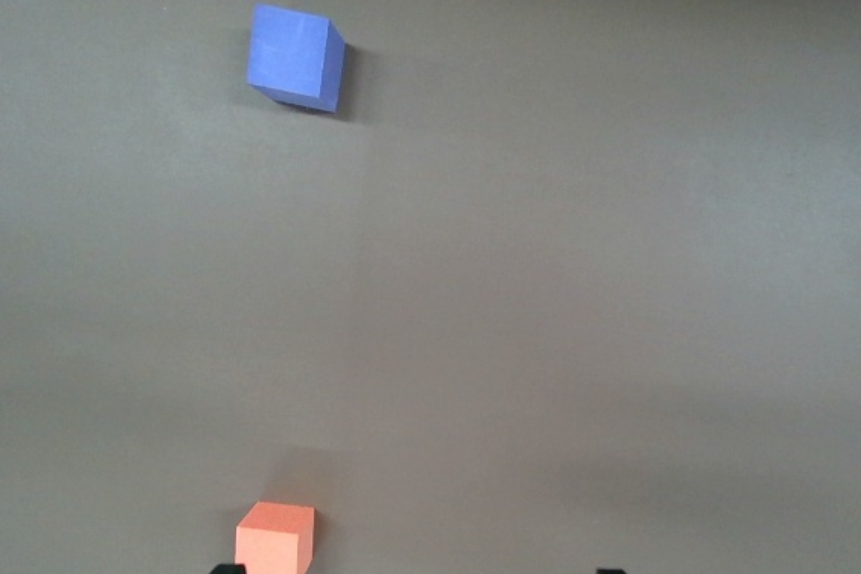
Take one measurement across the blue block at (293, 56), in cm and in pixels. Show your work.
Real span ≈ 7.6 cm
Opposite edges: (251, 50), (342, 65)
Span in pixels = √((342 − 251)² + (65 − 50)²) = 92 px
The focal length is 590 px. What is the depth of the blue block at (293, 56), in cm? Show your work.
Distance = focal length × real span ÷ span in pixels = 590 × 7.6 ÷ 92 = 48.7 cm
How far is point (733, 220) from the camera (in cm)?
55.1
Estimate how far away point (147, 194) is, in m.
0.549
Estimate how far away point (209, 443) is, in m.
0.602
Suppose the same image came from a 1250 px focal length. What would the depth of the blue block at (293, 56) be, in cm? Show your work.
Distance = focal length × real span ÷ span in pixels = 1250 × 7.6 ÷ 92 = 103.3 cm
